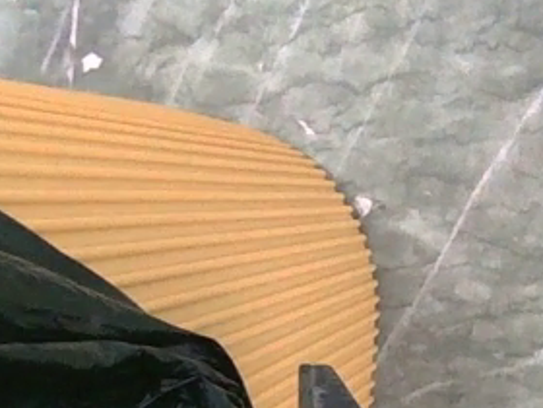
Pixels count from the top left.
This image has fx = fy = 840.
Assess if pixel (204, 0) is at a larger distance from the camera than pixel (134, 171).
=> yes
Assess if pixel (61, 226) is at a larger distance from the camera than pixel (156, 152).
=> no
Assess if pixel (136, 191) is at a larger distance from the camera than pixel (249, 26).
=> no
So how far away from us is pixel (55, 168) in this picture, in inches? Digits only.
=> 6.0
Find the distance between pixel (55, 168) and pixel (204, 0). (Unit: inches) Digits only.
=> 5.3
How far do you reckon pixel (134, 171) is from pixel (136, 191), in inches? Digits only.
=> 0.2
